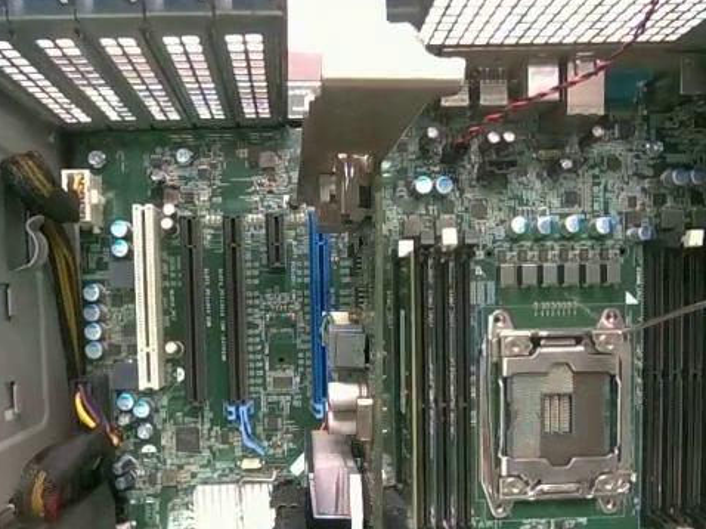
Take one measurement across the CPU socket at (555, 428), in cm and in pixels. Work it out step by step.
Real span ≈ 8.3 cm
Opposite edges: (553, 330), (558, 498)
Apparent span = √((558 - 553)² + (498 - 330)²) = 168 px
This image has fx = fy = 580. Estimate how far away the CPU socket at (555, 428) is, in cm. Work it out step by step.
Distance = focal length · real span / apparent span = 580 · 8.3 / 168 = 28.7 cm
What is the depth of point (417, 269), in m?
0.275
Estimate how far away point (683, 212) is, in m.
0.282
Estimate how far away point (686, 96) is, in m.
0.261
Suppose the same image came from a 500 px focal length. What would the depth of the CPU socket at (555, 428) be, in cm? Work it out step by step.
Distance = focal length · real span / apparent span = 500 · 8.3 / 168 = 24.7 cm
